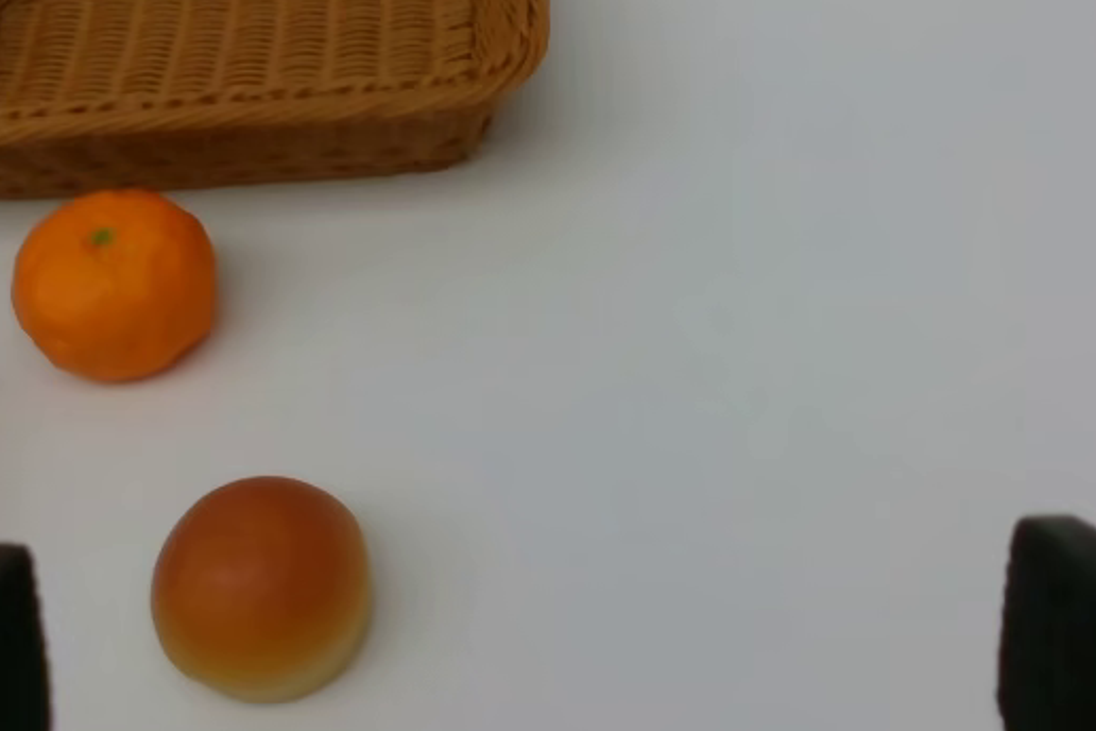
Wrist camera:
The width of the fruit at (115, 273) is 7 cm.
